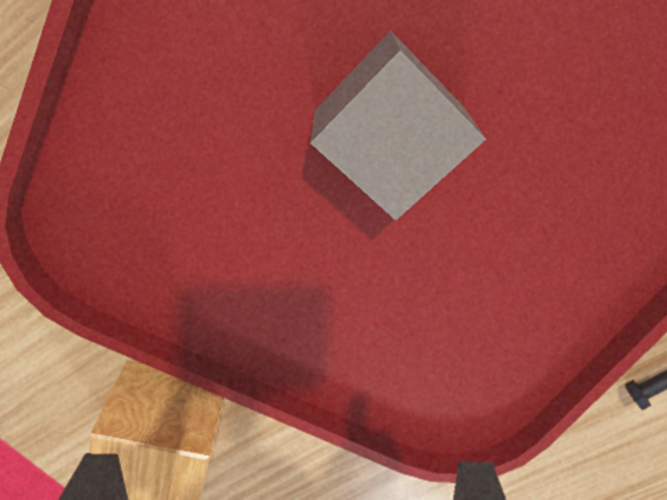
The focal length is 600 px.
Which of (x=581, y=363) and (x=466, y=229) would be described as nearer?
(x=466, y=229)

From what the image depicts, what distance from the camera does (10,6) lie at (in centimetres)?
21.5

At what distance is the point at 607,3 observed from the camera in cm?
21.0

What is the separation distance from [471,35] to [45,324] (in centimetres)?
22.5

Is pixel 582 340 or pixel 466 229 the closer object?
pixel 466 229

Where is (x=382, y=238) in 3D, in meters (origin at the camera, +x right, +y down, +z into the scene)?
(0.021, -0.005, 0.254)

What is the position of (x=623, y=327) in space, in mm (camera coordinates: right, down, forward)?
(131, 35, 274)

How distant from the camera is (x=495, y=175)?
0.241 metres

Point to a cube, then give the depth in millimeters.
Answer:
(393, 128), 191 millimeters

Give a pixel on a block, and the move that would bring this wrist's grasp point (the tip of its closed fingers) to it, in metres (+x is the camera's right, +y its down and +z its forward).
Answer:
[159,432], offset (-0.065, 0.025, 0.123)

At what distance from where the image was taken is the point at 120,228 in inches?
9.98

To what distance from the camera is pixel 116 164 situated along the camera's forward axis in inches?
9.45

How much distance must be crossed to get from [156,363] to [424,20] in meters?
0.182

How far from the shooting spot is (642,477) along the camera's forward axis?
1.061 feet

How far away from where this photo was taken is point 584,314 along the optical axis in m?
0.271

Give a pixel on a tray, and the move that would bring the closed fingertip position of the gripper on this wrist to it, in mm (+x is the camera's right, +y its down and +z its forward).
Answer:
(346, 302), offset (16, -29, 136)

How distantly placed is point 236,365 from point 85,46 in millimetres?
153

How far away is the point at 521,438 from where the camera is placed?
0.985 ft

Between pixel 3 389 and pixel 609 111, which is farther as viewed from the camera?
pixel 3 389

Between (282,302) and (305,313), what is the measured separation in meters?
0.011
